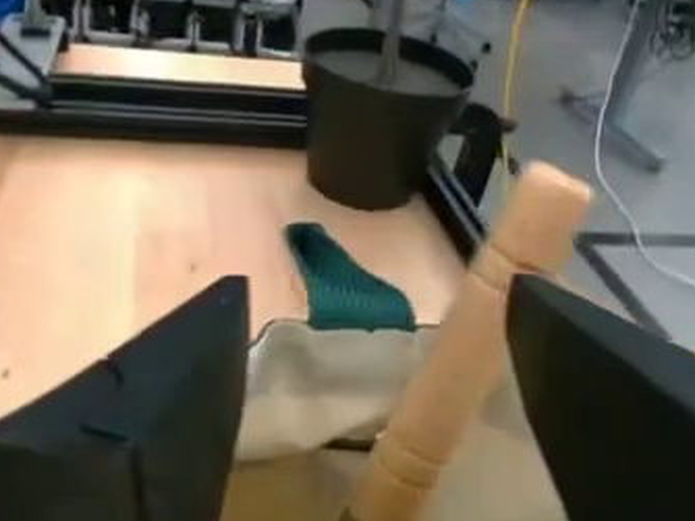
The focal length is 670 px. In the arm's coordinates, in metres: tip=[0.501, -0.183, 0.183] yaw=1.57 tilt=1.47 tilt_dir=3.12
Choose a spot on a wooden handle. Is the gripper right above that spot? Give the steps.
Wooden handle: at (447, 391)
Spot straight below the gripper: below the picture
Error right in the picture: about 0.024 m
Error up in the picture: about 0.018 m
Picture right, in the arm's axes = (cos(yaw), sin(yaw)) = (cos(1.57), sin(1.57)) = (0.001, 1.000)
Picture up, in the arm's axes = (-sin(yaw), cos(yaw)) = (-1.000, 0.001)
Move = error right * picture right + error up * picture up = 0.024 * (0.001, 1.000) + 0.018 * (-1.000, 0.001) = (-0.018, 0.024) m
Goal = tip + move = (0.501, -0.183) + (-0.018, 0.024) = (0.483, -0.159) m
Length of the move = sqrt((-0.018)^2 + 0.024^2) = 0.030 m
Lined up (within 0.02 m)? 0.030 >= 0.02, so no
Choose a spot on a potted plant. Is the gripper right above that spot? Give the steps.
Potted plant: at (386, 81)
Spot straight below the gripper: below the picture
Error right in the picture: about 0.053 m
Error up in the picture: about 0.350 m
Picture right, in the arm's axes = (cos(yaw), sin(yaw)) = (cos(1.57), sin(1.57)) = (0.001, 1.000)
Picture up, in the arm's axes = (-sin(yaw), cos(yaw)) = (-1.000, 0.001)
Move = error right * picture right + error up * picture up = 0.053 * (0.001, 1.000) + 0.350 * (-1.000, 0.001) = (-0.350, 0.053) m
Goal = tip + move = (0.501, -0.183) + (-0.350, 0.053) = (0.151, -0.130) m
Length of the move = sqrt((-0.350)^2 + 0.053^2) = 0.354 m
Lined up (within 0.02 m)? 0.354 >= 0.02, so no
